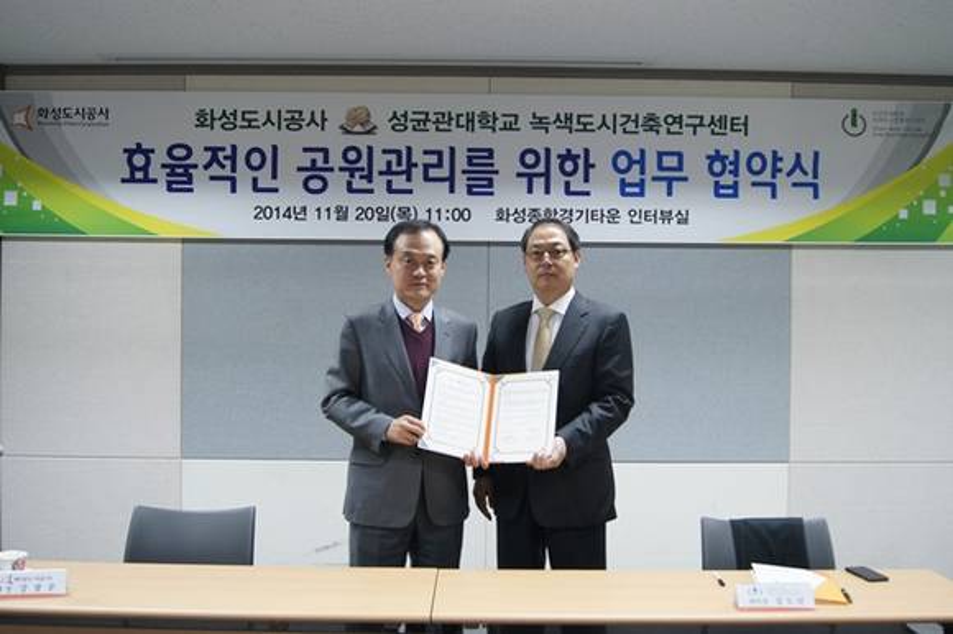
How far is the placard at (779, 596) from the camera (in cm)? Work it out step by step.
Endpoints: (734, 596), (814, 596)
Actual size: about 20.3 cm
Apparent size = 814 - 734 = 80 px
Focal length: about 870 px
Distance = focal length * actual size / apparent size = 870 * 20.3 / 80 = 220.8 cm
